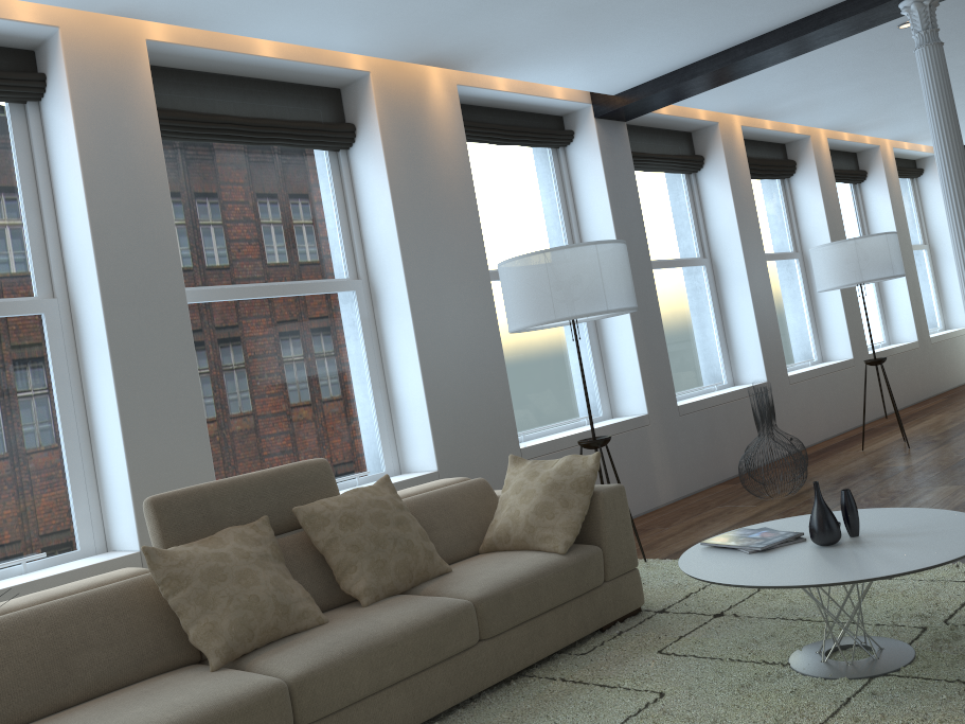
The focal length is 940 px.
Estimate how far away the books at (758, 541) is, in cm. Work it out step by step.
Endpoints: (712, 546), (801, 531)
Real span ≈ 32.5 cm
Apparent span = √((801 - 712)² + (546 - 531)²) = 90 px
Depth = focal length · real span / apparent span = 940 · 32.5 / 90 = 339.4 cm
